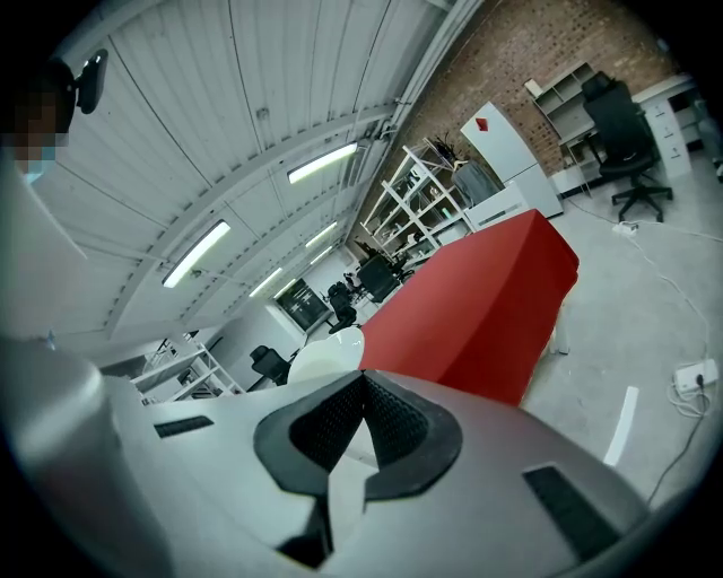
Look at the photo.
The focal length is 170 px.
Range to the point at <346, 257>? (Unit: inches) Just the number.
217.8
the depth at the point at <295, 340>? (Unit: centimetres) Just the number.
484.1
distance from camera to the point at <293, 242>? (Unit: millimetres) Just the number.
4616
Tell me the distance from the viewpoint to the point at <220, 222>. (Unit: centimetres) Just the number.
160.4
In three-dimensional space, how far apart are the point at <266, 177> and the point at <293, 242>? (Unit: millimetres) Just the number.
2688
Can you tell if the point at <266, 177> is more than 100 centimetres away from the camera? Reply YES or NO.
YES
